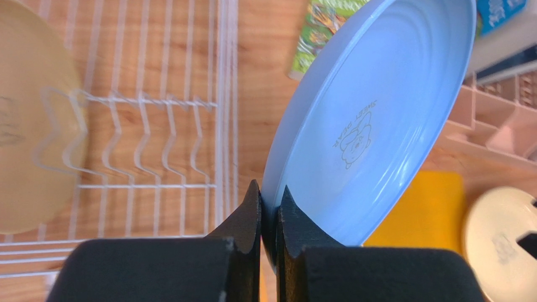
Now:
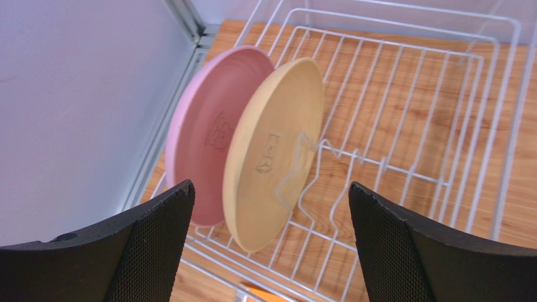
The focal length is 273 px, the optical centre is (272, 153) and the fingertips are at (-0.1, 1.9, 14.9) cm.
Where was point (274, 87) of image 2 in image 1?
out of view
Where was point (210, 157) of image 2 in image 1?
out of view
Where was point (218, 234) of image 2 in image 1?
out of view
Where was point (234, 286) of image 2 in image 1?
[39, 272]
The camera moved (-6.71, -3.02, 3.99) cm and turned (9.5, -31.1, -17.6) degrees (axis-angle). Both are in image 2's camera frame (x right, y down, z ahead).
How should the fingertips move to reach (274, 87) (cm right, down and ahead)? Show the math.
In image 1: out of view, so can't triangulate
Estimated depth ≈ 21.2 cm
Right of the camera = (x - centre x) * depth / focal length = (274 - 272) * 21.2 / 273 = 0.2 cm
Down from the camera = (y - centre y) * depth / focal length = (87 - 153) * 21.2 / 273 = -5.1 cm
From the fingertips = (right, down, depth) - fingertips = (0.2, -5.1, 21.2) - (-0.1, 1.9, 14.9) = (0.3, -7.0, 6.3) cm
Between the fingers? no
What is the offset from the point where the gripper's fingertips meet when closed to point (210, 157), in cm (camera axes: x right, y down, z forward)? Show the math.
In image 1: out of view, so can't triangulate
Estimated depth ≈ 26.5 cm
Right of the camera = (x - centre x) * depth / focal length = (210 - 272) * 26.5 / 273 = -6.0 cm
Down from the camera = (y - centre y) * depth / focal length = (157 - 153) * 26.5 / 273 = 0.4 cm
From the fingertips = (right, down, depth) - fingertips = (-6.0, 0.4, 26.5) - (-0.1, 1.9, 14.9) = (-5.9, -1.5, 11.6) cm
Between the fingers? no
